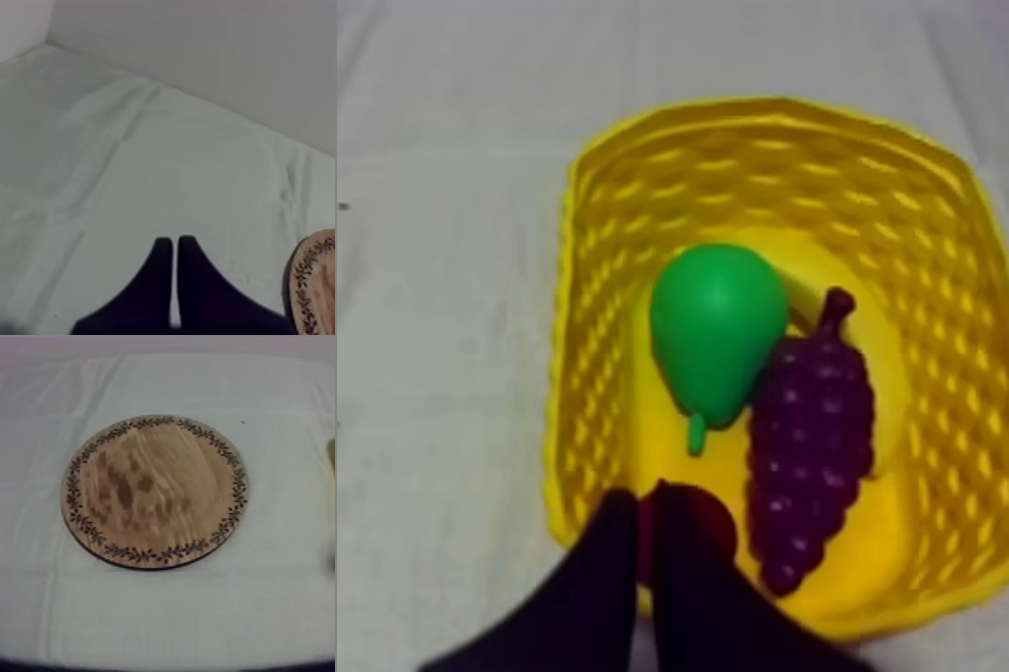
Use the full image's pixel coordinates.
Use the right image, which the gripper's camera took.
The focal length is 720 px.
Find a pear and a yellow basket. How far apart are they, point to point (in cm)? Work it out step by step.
Pear: at (713, 332), depth ≈ 30.6 cm
Yellow basket: at (604, 276), depth ≈ 31.5 cm
Gap across the image ≈ 5.3 cm
Depth gap = 31.5 − 30.6 = 0.9 cm
Distance = √(gap across the image² + depth gap²) = √(5.3² + 0.9²) = 5.4 cm
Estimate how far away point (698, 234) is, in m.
0.354
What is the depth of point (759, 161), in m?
0.324
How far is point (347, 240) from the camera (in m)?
0.394
